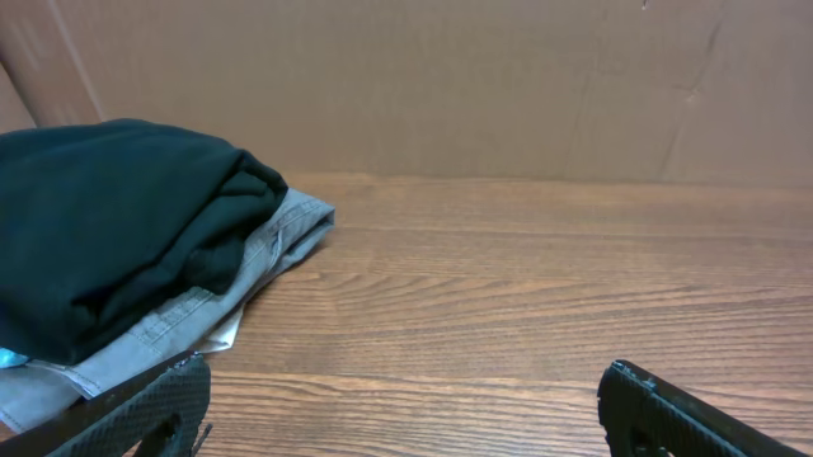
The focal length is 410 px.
(1) How far must I translate sideways so my jaws align with the grey garment seen at (43, 386)? Give it in inches.
Solution: left by 8.7
(2) Tell me the sideways distance I'd have to cover to line up with the dark cloth seen at (136, 201). Give it in inches.
Solution: left by 7.1
(3) image from the wrist: is it up or down to get on the grey garment seen at (43, 386)
Solution: down
